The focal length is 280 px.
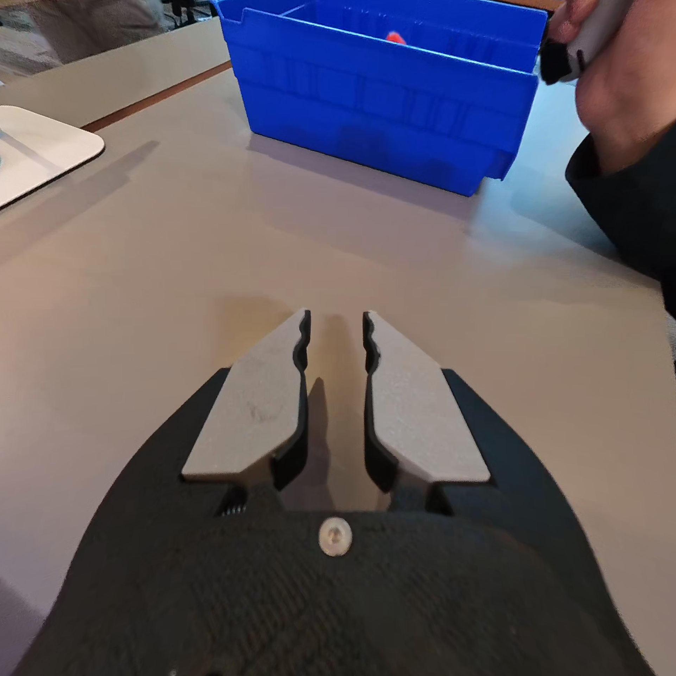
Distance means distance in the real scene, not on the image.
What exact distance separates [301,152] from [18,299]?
0.29 meters

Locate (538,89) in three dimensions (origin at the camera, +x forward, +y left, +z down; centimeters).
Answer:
(47.0, -33.2, -41.2)

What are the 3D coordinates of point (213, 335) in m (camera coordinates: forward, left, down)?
(0.195, 0.085, -0.002)

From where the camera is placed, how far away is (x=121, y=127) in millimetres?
323

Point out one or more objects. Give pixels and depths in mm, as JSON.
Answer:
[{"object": "bare tan table", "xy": [219, 237], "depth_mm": 243}]

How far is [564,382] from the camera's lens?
19.4 centimetres

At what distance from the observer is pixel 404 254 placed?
249 mm

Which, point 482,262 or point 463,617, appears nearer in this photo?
point 463,617

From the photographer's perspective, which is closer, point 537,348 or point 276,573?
point 276,573

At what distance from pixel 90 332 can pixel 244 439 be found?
0.19m

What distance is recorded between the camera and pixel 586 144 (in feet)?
0.83

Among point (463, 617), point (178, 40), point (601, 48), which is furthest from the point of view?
point (178, 40)

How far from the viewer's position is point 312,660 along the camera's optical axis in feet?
0.12

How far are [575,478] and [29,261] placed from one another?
1.312ft

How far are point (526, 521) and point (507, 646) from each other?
0.88 inches

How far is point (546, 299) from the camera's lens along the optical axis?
0.760 ft

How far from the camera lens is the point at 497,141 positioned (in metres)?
0.24

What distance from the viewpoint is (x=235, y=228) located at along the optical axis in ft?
0.82
